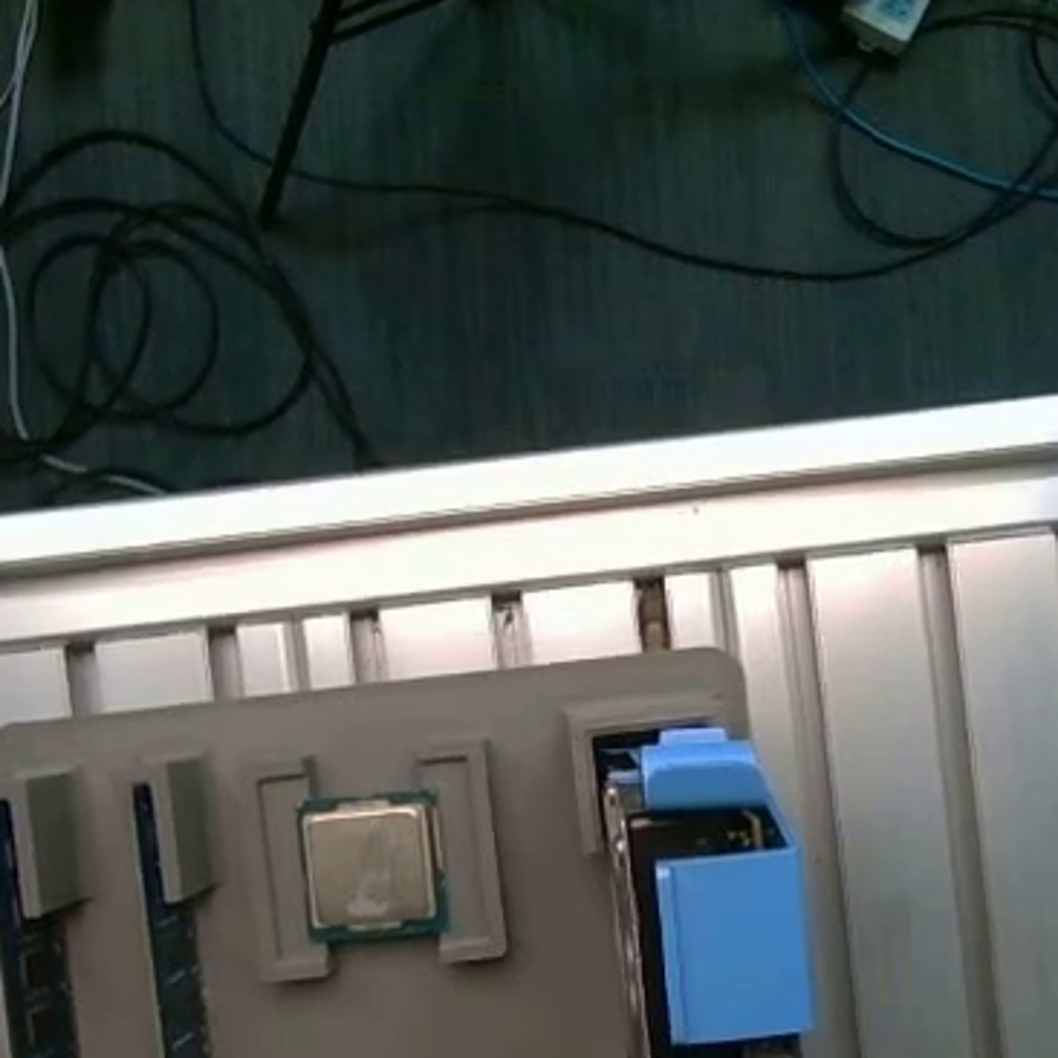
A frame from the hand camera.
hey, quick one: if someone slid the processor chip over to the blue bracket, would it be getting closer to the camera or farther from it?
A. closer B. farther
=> A. closer
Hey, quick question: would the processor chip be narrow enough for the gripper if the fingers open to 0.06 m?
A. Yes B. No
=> A. Yes
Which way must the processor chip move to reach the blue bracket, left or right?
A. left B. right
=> B. right
